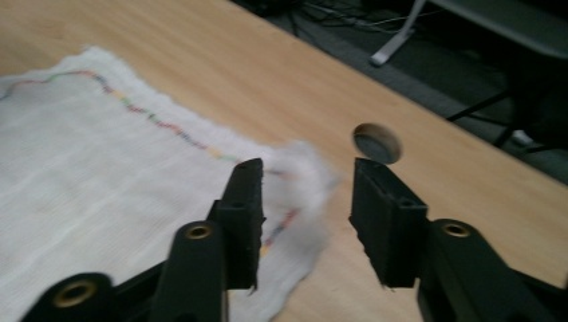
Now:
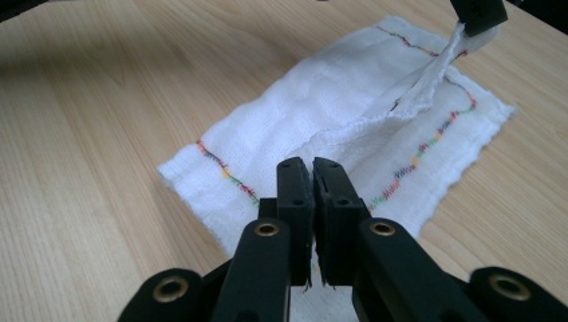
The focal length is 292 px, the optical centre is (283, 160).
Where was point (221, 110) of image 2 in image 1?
out of view
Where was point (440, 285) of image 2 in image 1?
on the gripper
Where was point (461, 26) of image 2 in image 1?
moved
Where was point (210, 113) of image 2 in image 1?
out of view
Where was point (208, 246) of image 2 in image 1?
out of view
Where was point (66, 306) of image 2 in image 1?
out of view
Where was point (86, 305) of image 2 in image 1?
out of view
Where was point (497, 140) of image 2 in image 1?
hidden
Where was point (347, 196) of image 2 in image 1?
on the gripper
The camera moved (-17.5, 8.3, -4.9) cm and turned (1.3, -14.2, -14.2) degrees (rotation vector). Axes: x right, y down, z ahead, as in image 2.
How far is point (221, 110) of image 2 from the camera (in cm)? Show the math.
Same point in image 1: out of view, so can't triangulate
Estimated depth ≈ 21.6 cm
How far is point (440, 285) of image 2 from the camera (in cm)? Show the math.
Same point in image 1: it moves with the camera, so can't triangulate
Estimated depth ≈ 5.2 cm
